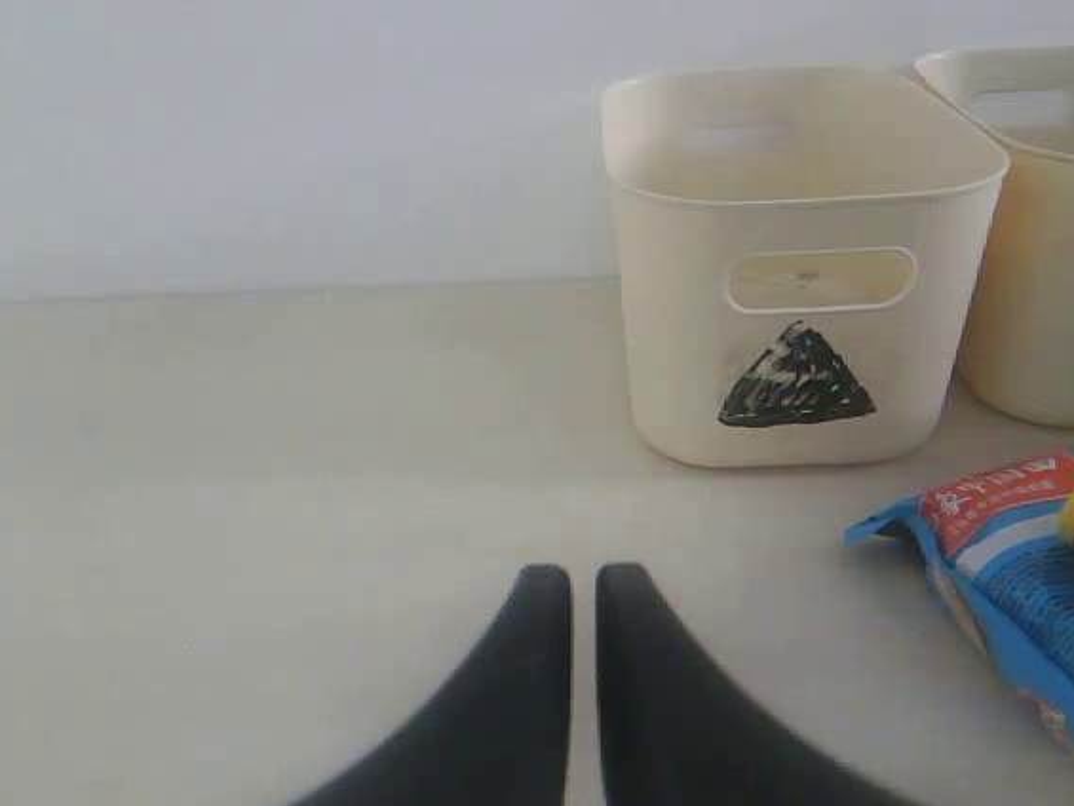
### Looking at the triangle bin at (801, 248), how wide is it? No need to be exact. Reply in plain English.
Side to side, the width of the triangle bin at (801, 248) is about 6 inches.

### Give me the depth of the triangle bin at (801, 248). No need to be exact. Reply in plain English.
The triangle bin at (801, 248) has a depth from the camera of 15 inches.

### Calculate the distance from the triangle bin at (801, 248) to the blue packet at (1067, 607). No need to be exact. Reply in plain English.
The distance from the triangle bin at (801, 248) to the blue packet at (1067, 607) is 7 inches.

